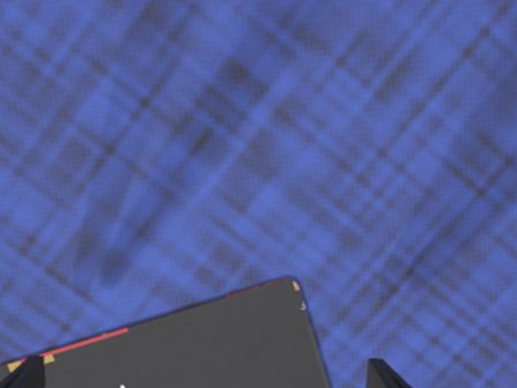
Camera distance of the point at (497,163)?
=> 11.0 cm
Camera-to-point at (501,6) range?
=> 10.3 cm
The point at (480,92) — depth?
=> 10.6 cm
